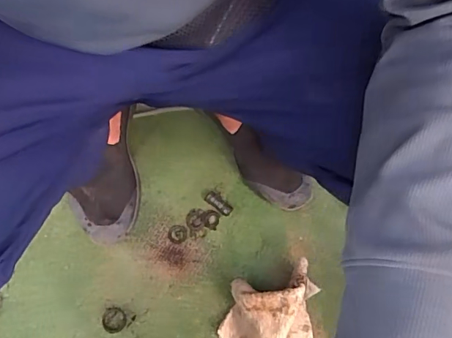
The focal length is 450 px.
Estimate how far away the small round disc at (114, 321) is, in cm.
62.1
